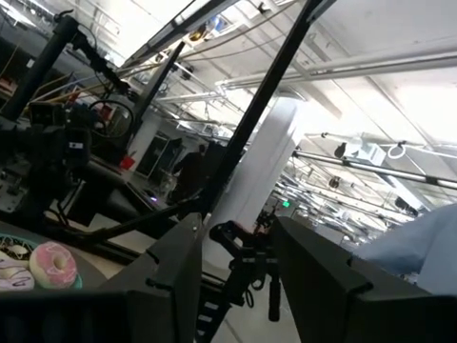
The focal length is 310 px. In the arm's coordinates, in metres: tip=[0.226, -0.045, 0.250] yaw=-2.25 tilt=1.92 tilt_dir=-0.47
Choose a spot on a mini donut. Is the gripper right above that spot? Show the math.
Mini donut: pixel (52, 263)
Where the gripper would land: below the picture
Error right in the picture ≈ -0.174 m
Error up in the picture ≈ 0.339 m
Picture right, in the arm's axes = (cos(yaw), sin(yaw)) = (cos(-2.25), sin(-2.25)) = (-0.628, -0.778)
Picture up, in the arm's axes = (-sin(yaw), cos(yaw)) = (0.778, -0.628)
Move = error right × picture right + error up × picture up = -0.174 × (-0.628, -0.778) + 0.339 × (0.778, -0.628) = (0.373, -0.078) m
Target = tip + move = (0.226, -0.045) + (0.373, -0.078) = (0.599, -0.123) m
Distance to move = √(0.373² + (-0.078)²) = 0.381 m
Lined up (within 0.02 m)? 0.381 ≥ 0.02, so no
